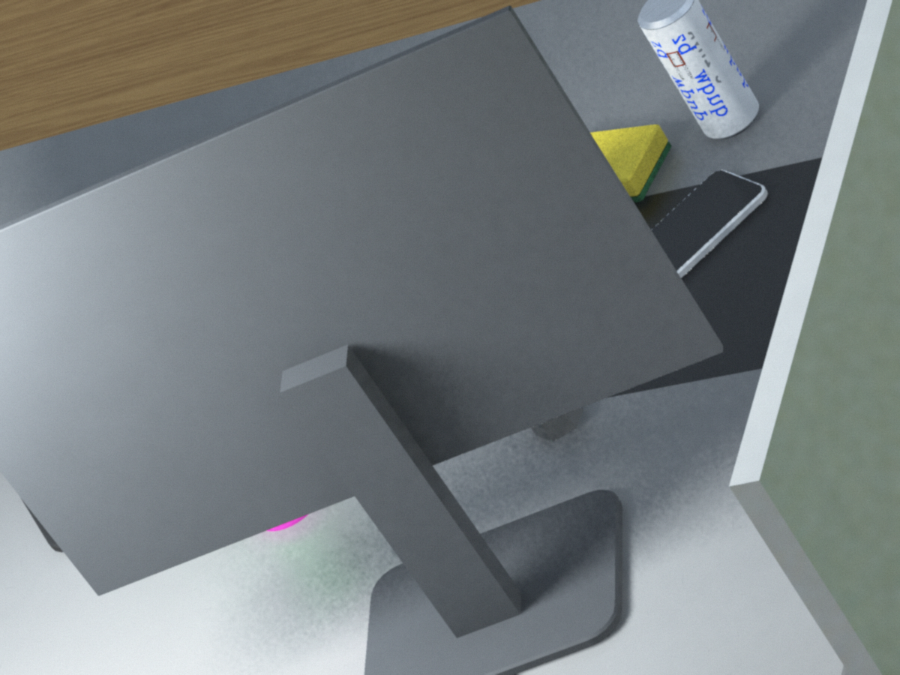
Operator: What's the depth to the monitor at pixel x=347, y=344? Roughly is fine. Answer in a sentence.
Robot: The camera sees the monitor at pixel x=347, y=344 at a depth of 2.7 m.
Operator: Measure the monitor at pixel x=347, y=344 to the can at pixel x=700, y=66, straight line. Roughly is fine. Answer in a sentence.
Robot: The direct distance between the monitor at pixel x=347, y=344 and the can at pixel x=700, y=66 works out to 0.6 m.
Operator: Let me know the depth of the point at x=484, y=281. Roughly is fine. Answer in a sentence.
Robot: From where the picture was taken, the point at x=484, y=281 is about 2.7 m away.
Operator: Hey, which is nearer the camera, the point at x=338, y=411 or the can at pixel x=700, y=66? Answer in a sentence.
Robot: Of the point at x=338, y=411 and the can at pixel x=700, y=66, the camera is closer to the point at x=338, y=411.
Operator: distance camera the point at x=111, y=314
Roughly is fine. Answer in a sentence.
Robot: The camera is separated from the point at x=111, y=314 by 2.7 m.
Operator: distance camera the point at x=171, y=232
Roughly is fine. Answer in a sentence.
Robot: The distance from the camera to the point at x=171, y=232 is 2.7 m.
